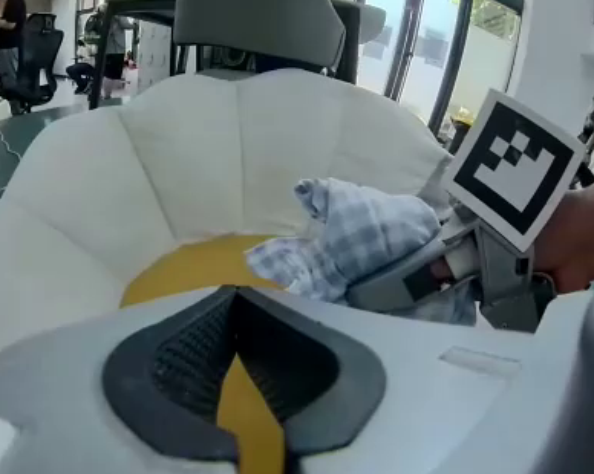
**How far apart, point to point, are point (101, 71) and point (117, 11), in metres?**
~0.279 m.

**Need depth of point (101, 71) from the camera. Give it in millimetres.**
~589 mm.

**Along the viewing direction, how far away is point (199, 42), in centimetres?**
~37.0 cm.

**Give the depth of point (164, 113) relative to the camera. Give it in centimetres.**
~31.2 cm.

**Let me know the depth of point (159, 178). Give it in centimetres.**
~31.7 cm.

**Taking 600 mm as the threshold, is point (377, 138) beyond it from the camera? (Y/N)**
N.

